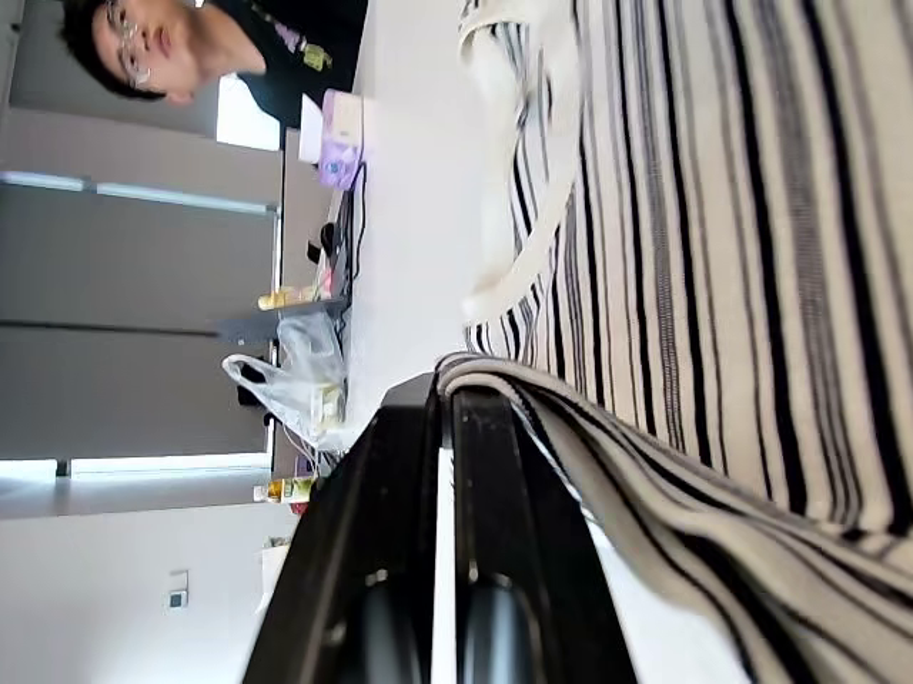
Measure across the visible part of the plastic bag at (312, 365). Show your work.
Real size ≈ 17.6 cm
Edge pixels: (272, 412), (336, 339)
Size in pixels = √((336 - 272)² + (412 - 339)²) = 97 px
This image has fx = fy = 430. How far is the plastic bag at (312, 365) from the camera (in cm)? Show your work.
Distance = focal length · real size / size in pixels = 430 · 17.6 / 97 = 78.0 cm
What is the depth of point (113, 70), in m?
0.769
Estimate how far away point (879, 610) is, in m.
0.068
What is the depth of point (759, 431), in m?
0.096
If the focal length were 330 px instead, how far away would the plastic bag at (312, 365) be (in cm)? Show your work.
Distance = focal length · real size / size in pixels = 330 · 17.6 / 97 = 59.9 cm
